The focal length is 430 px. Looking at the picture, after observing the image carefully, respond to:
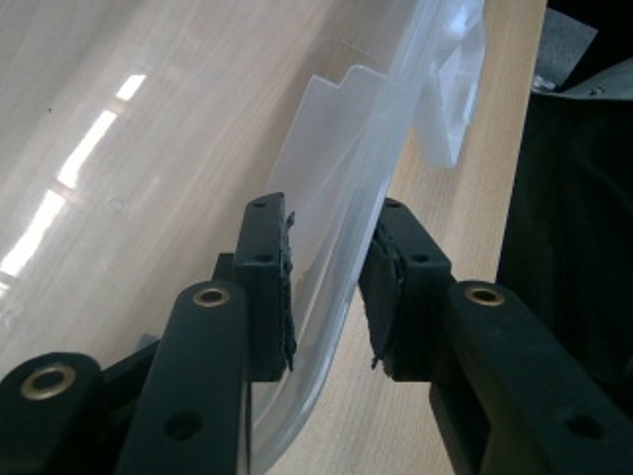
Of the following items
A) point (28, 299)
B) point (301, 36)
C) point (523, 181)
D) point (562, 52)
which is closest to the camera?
point (28, 299)

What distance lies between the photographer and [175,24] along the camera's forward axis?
20.9 cm

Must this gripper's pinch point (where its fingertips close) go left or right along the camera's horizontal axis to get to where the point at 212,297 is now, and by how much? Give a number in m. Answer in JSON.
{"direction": "left", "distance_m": 0.021}

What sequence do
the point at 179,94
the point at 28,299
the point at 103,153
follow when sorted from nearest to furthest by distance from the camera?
the point at 28,299 < the point at 103,153 < the point at 179,94

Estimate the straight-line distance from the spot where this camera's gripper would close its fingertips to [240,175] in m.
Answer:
0.092

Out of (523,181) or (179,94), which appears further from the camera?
(523,181)

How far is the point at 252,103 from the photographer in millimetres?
206

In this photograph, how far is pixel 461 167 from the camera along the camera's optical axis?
0.229m

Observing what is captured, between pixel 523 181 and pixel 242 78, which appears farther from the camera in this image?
pixel 523 181

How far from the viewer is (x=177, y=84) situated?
7.78 inches

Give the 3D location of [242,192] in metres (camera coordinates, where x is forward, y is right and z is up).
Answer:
(0.188, -0.033, 0.020)

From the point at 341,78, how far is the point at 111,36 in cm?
11.5

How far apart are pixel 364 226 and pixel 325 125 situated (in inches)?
1.01

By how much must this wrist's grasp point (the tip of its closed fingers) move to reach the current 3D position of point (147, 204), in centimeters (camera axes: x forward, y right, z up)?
(6.0, -7.3, 2.1)

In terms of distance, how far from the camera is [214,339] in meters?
0.064

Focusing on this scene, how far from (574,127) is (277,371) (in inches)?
12.61

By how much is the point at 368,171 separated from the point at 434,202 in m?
0.137

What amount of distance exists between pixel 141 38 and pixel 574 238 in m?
0.252

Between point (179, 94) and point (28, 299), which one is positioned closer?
point (28, 299)

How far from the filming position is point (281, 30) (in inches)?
8.95

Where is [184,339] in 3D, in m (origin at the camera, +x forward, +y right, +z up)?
(0.063, -0.020, -0.015)

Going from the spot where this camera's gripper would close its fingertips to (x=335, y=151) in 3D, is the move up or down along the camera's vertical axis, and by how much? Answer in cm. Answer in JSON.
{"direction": "up", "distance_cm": 2.6}

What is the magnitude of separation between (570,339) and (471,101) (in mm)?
138

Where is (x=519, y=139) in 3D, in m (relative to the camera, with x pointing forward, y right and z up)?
(0.248, 0.114, 0.055)

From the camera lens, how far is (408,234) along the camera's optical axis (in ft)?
0.280

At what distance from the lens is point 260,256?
81 mm

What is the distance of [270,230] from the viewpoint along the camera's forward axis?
0.291 ft
